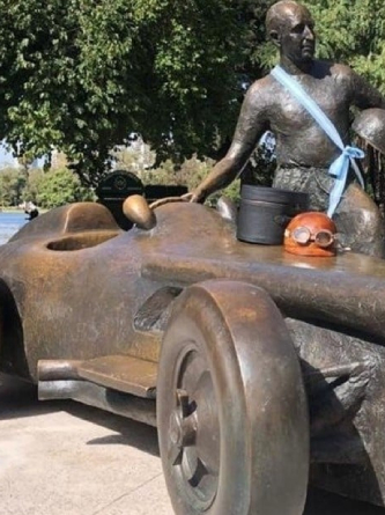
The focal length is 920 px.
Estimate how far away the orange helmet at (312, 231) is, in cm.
369.1
